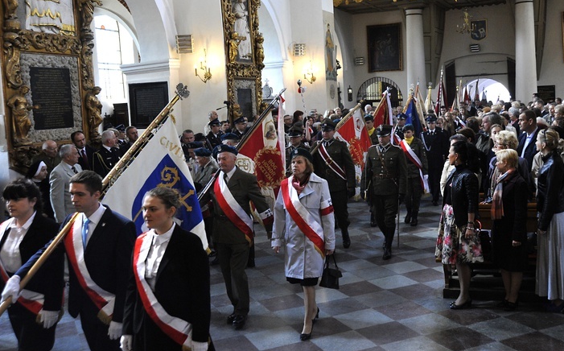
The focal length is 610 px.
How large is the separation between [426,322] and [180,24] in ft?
31.1

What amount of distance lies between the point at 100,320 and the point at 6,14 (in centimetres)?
603

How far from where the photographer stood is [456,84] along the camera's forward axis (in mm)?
29188

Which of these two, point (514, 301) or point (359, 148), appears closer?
point (514, 301)

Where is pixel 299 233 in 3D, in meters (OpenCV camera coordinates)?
(0.16, 0.53, 5.53)

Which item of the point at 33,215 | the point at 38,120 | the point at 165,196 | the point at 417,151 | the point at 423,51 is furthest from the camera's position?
the point at 423,51

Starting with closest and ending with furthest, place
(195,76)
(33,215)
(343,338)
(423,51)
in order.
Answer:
(33,215)
(343,338)
(195,76)
(423,51)

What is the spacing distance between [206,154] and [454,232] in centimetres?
326

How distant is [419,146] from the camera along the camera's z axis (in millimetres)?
10698

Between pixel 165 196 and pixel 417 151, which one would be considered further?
pixel 417 151

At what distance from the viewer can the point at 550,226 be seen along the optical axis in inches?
228

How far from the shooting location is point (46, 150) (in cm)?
832

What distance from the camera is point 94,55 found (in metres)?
19.9

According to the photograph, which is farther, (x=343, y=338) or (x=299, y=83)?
(x=299, y=83)

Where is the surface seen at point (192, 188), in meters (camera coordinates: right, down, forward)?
(-0.79, 0.12, 5.35)

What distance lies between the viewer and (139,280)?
3.46 m

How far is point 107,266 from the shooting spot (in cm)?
387

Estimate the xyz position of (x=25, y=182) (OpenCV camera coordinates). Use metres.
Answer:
(-1.77, 0.05, 4.19)

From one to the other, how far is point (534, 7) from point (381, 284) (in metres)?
22.3

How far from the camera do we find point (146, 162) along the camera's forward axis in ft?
16.5

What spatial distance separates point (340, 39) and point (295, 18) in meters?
10.1

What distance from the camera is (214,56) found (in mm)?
13791

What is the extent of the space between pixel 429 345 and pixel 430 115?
8693 millimetres
